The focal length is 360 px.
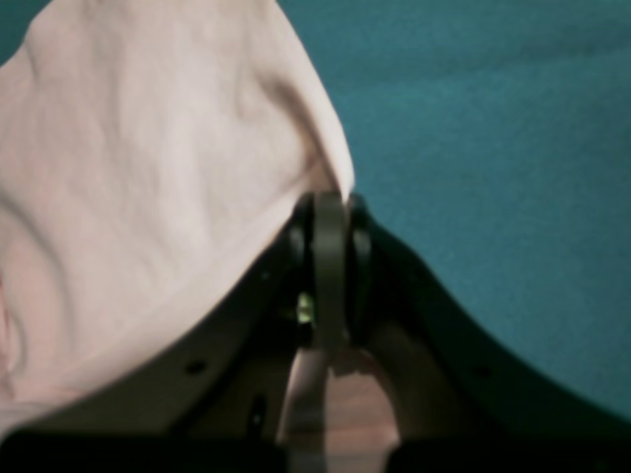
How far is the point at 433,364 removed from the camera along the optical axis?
6.2 centimetres

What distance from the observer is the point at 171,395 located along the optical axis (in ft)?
0.177

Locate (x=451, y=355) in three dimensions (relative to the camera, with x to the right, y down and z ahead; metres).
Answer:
(0.023, 0.020, 0.059)

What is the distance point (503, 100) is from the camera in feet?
0.446

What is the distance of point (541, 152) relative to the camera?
0.129 metres

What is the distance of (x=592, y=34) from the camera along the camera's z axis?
0.126 metres

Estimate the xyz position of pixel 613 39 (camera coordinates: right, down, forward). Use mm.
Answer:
(109, -72, 124)

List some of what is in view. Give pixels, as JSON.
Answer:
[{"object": "T-shirt", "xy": [135, 184]}]

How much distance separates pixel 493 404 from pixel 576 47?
0.468 feet

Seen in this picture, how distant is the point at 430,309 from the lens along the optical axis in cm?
7.1

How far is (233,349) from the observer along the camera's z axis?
6.3 centimetres

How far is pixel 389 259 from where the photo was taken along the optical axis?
0.086m
